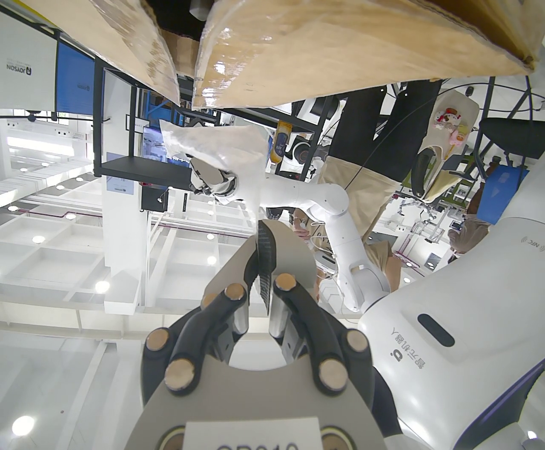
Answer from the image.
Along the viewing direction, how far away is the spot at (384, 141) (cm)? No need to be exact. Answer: 76
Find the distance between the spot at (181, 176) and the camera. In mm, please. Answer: 824
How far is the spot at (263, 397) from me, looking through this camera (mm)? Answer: 52
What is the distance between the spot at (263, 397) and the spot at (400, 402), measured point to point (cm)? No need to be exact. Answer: 48
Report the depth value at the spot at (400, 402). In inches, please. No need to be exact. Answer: 14
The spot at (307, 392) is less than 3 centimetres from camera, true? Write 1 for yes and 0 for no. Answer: 0
